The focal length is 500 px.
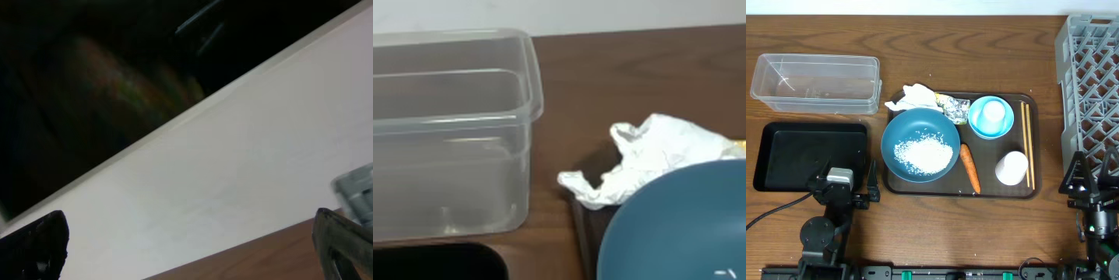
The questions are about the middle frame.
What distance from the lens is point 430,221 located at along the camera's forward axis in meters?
0.325

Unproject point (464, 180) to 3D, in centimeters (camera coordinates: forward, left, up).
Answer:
(30.7, 6.0, -2.5)

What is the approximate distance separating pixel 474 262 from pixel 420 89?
0.603 ft

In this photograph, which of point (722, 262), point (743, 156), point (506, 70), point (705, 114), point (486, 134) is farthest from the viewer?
point (705, 114)

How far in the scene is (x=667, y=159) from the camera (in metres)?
0.368

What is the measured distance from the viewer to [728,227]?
1.055 ft

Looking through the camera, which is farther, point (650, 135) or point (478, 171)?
point (650, 135)

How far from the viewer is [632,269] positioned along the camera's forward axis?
0.278 metres

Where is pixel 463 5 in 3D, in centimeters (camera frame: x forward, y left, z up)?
(58.5, 11.7, 16.3)

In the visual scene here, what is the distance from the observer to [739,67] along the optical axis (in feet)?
1.791

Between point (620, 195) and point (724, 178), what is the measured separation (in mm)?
68

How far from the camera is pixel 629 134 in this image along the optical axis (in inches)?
15.06

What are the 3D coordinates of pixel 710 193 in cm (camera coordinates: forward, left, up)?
(32.0, -9.3, -3.3)

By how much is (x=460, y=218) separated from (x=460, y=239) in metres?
0.016

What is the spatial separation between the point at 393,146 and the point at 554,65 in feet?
0.971

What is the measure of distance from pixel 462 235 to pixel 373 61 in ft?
0.525

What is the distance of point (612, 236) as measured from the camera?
26.6 centimetres

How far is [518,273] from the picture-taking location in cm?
30.8

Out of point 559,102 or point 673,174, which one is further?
point 559,102

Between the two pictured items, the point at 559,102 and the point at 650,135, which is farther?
the point at 559,102

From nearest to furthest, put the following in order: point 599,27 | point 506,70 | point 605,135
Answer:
point 506,70 → point 605,135 → point 599,27

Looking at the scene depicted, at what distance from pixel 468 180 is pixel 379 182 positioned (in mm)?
54

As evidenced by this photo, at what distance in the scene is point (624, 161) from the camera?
0.370 meters
